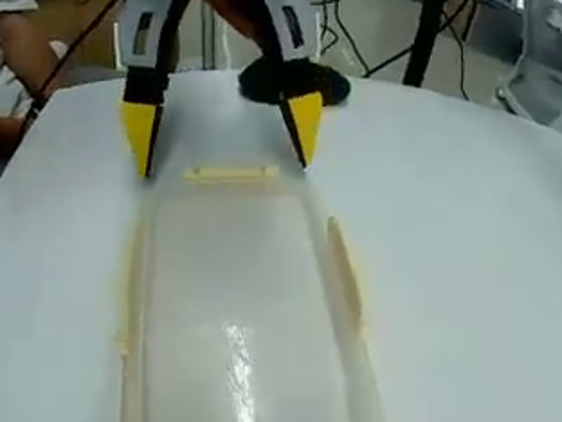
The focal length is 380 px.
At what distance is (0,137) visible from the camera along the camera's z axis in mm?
492

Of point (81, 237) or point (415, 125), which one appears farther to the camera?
point (415, 125)

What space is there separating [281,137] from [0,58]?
66.4 centimetres

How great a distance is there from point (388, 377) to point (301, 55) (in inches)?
7.12

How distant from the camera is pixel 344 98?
0.354 m

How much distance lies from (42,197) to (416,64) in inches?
25.69

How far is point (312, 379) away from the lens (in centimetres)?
16.0

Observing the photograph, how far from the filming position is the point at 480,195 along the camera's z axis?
288mm

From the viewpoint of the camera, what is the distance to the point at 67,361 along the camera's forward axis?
0.150m

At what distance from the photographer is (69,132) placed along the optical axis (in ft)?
0.958

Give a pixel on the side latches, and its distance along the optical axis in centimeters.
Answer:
(344, 276), 20.3 centimeters

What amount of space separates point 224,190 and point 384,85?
10.58 inches

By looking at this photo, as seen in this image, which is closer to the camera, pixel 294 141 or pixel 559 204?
pixel 294 141

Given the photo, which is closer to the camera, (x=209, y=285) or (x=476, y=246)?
(x=209, y=285)

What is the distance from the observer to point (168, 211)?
228mm

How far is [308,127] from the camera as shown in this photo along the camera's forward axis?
23.3cm

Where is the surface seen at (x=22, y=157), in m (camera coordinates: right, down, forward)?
(-0.211, -0.058, 0.265)

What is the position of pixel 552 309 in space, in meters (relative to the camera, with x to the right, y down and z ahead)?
(0.194, 0.054, 0.213)
